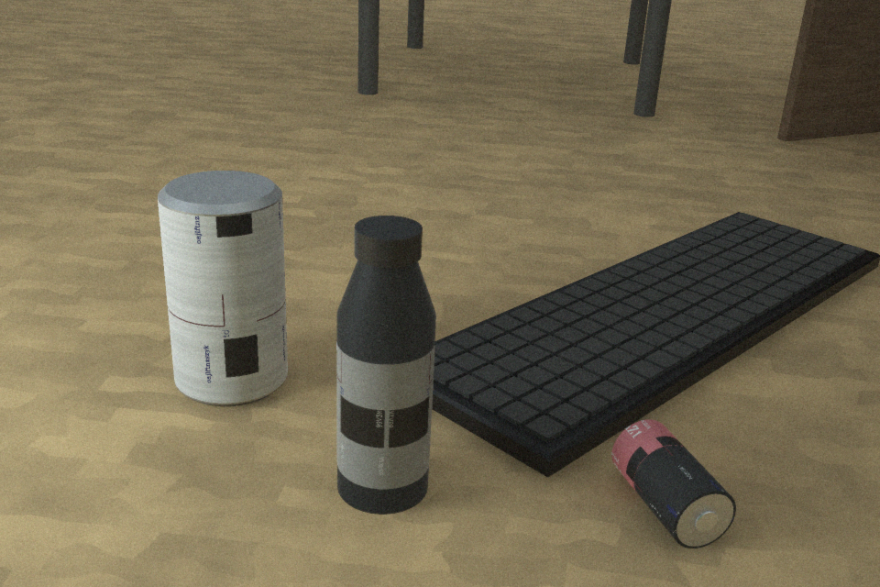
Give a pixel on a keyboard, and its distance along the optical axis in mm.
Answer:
(632, 336), 579 mm

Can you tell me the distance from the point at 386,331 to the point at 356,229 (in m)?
0.046

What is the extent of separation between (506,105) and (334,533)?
88.9cm

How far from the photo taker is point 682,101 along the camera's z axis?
1292mm

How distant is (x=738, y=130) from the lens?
3.775 feet

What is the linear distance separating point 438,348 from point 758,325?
0.737ft

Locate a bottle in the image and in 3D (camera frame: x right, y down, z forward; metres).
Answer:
[385,370], at (-0.024, 0.034, 0.399)

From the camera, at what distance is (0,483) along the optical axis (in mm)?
441

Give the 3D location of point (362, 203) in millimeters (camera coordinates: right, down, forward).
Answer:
(-72, -84, 836)

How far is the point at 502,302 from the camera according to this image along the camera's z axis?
0.655 meters

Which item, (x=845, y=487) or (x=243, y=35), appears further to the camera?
(x=243, y=35)

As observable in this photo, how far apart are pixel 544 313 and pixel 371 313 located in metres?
0.234

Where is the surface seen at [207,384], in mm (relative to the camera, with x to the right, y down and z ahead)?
(-130, 51, 502)

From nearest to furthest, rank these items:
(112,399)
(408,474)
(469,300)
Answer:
(408,474), (112,399), (469,300)

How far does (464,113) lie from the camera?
1168 mm

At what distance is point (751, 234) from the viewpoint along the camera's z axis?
75.9 cm

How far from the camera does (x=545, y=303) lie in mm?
617

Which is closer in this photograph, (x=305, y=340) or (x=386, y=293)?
(x=386, y=293)

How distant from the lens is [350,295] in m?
0.399
